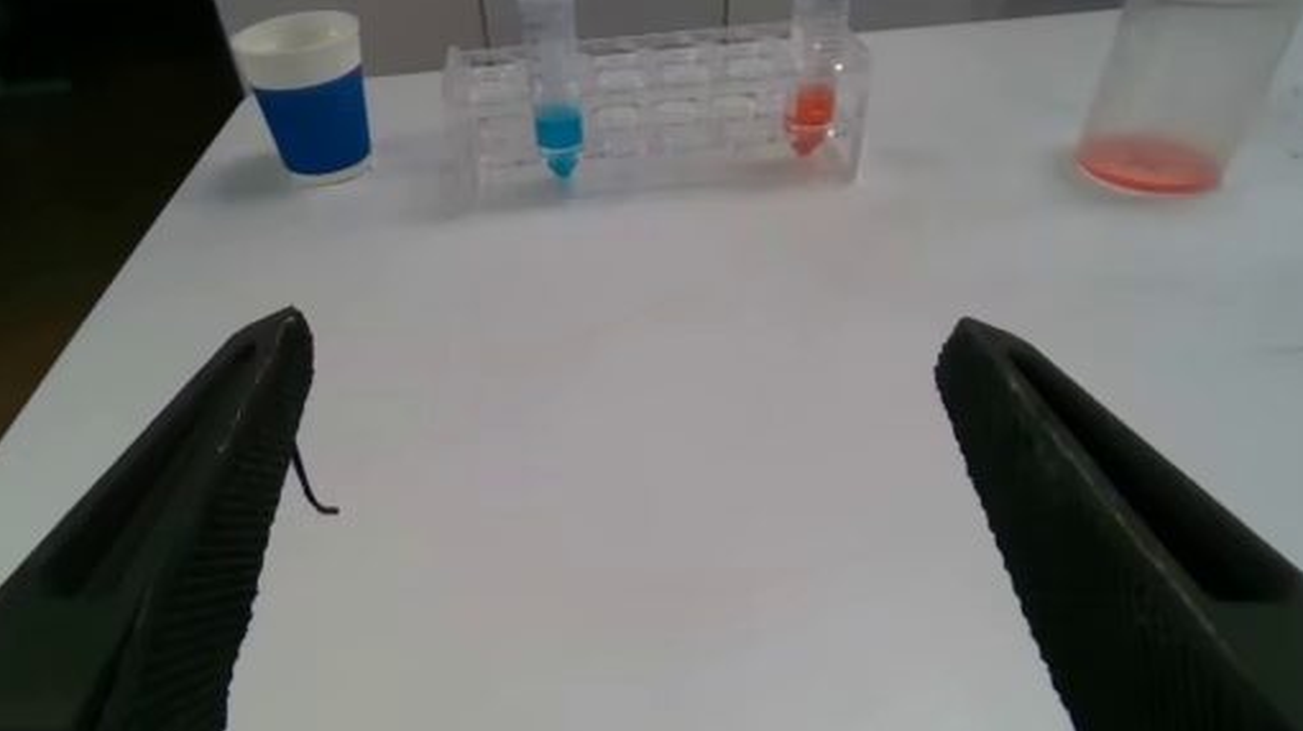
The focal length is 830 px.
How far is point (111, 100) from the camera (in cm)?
282.6
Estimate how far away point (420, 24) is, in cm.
132.3
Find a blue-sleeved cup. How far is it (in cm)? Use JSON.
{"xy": [297, 52], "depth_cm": 48.0}
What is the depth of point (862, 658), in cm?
26.4
